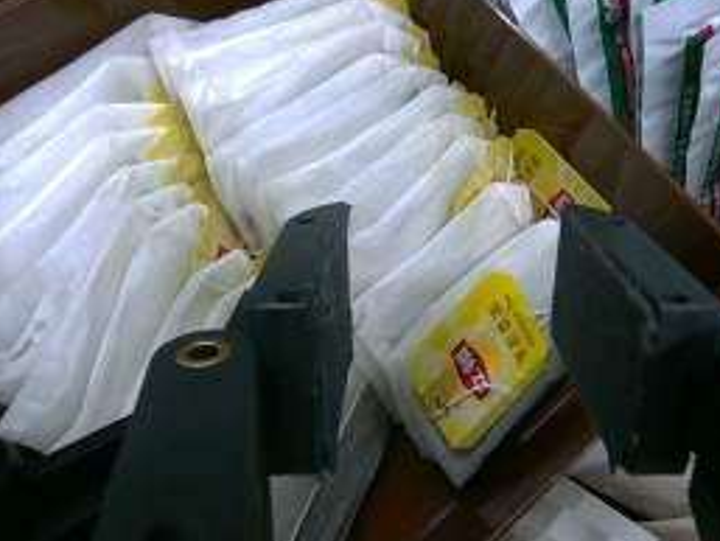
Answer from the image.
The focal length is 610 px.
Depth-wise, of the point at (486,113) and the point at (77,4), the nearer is the point at (77,4).
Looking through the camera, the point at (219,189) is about 13.1 cm away.
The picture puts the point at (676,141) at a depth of 13.0 cm.
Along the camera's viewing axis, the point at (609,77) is 13.1 cm out.
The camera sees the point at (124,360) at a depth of 11.4 cm.
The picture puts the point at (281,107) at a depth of 13.2 cm.
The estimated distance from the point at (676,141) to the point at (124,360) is 12.3 cm.
